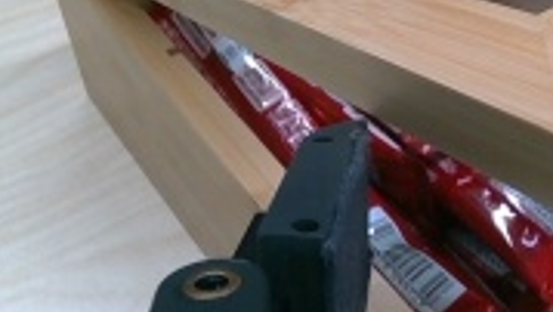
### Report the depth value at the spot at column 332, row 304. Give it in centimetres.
Looks like 7.7 cm.

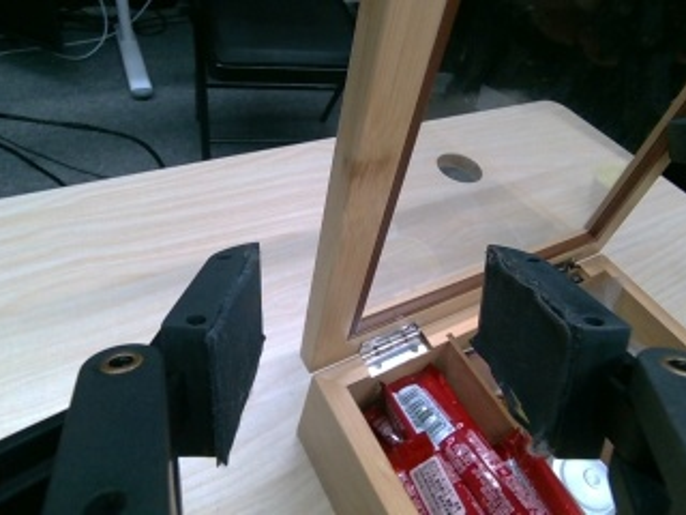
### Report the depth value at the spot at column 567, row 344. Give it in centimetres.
Looks like 7.3 cm.

